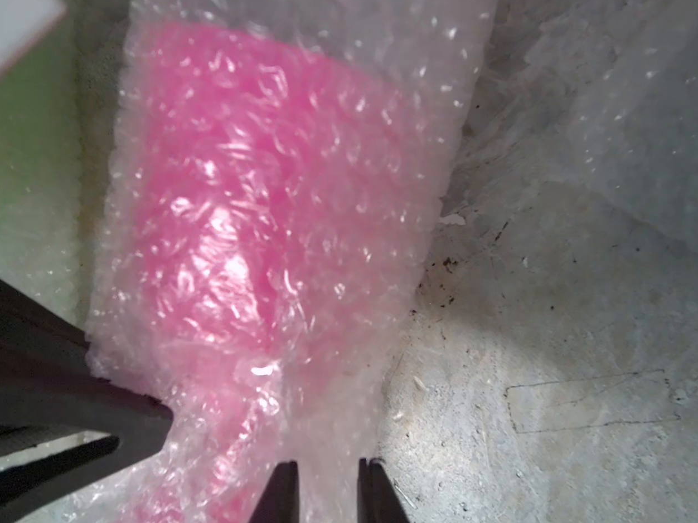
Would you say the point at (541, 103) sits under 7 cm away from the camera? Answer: no
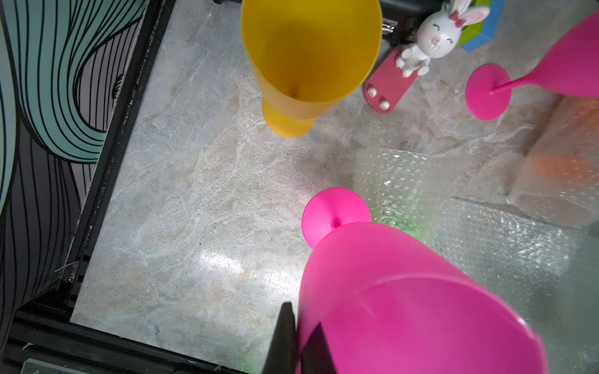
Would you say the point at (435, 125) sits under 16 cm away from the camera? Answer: no
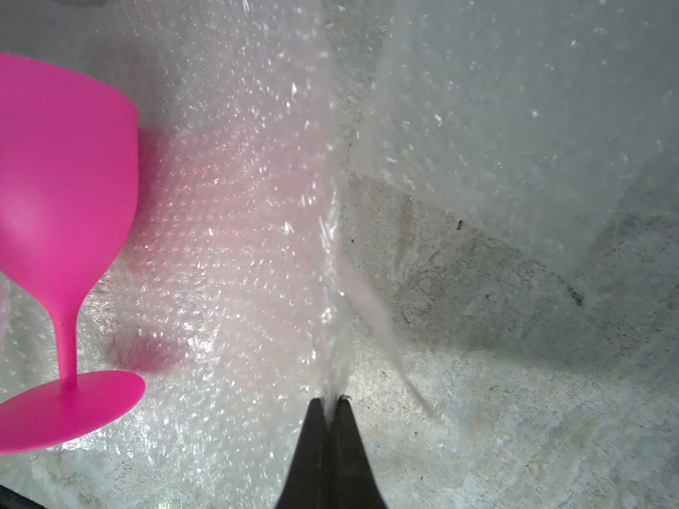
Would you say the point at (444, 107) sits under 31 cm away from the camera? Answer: yes
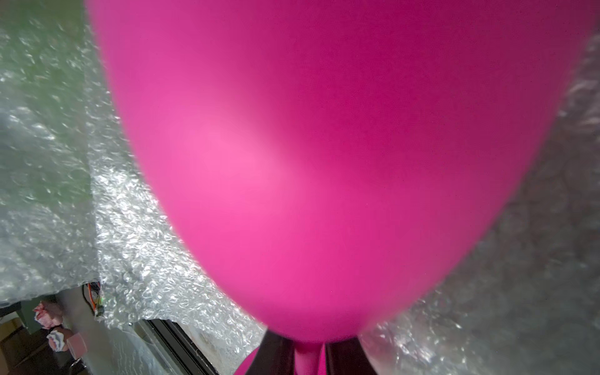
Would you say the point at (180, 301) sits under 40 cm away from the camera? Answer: yes
